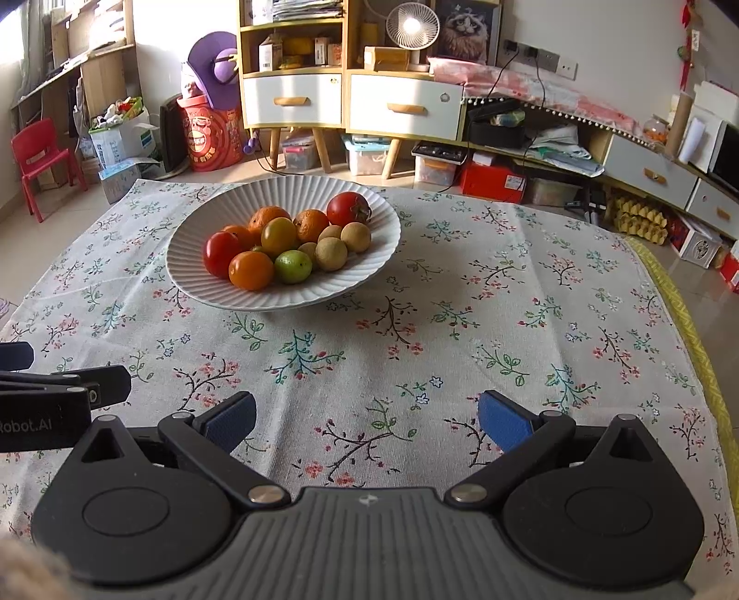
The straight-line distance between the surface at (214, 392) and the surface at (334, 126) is 1090 millimeters.
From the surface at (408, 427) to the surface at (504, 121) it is 1053 millimeters.
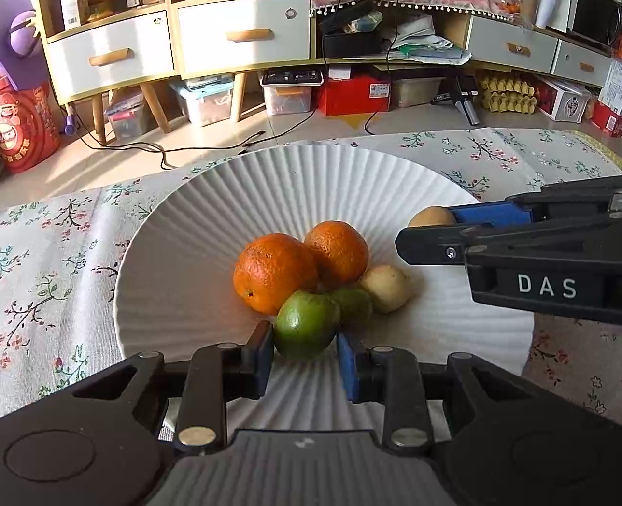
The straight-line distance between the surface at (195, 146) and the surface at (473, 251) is 990 millimeters.
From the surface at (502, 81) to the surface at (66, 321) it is 1481 millimeters.
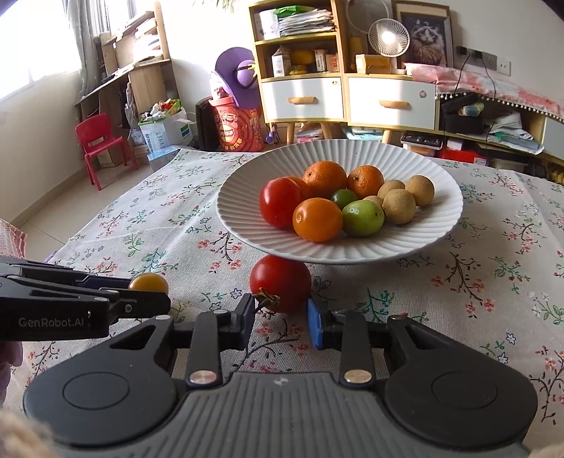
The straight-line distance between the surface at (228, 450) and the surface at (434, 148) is 1138 millimeters.
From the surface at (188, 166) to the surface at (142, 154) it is 1476 millimeters.
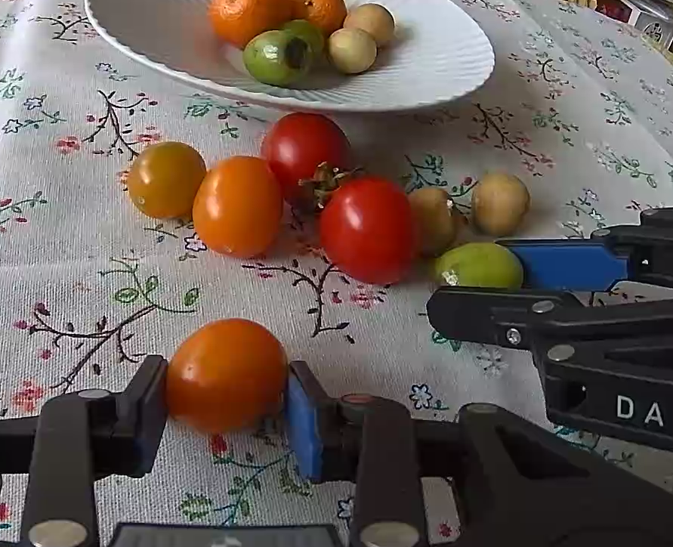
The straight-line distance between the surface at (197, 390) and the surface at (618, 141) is 310 millimeters.
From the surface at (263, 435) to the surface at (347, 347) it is 43 millimeters.
